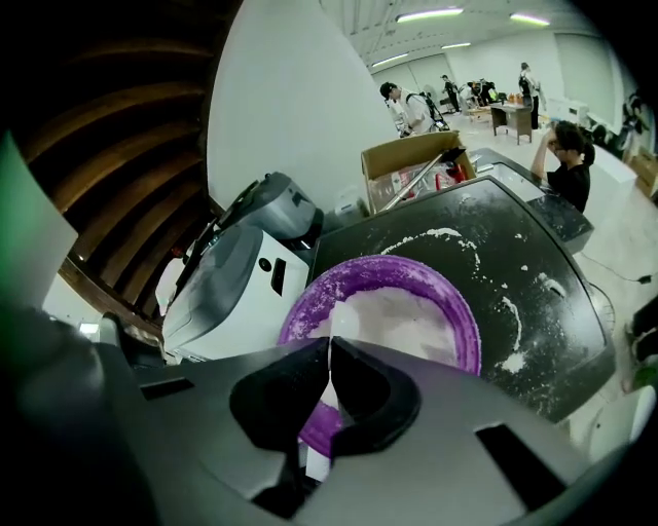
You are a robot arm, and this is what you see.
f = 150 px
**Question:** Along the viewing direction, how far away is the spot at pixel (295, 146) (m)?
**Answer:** Roughly 1.037 metres

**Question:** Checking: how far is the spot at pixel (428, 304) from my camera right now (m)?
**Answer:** Roughly 0.132 metres

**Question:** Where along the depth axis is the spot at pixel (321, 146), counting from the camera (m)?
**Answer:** Roughly 1.048 metres

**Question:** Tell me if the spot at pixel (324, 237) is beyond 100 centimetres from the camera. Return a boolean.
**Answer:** False

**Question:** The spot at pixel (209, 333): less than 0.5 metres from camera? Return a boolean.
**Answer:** True

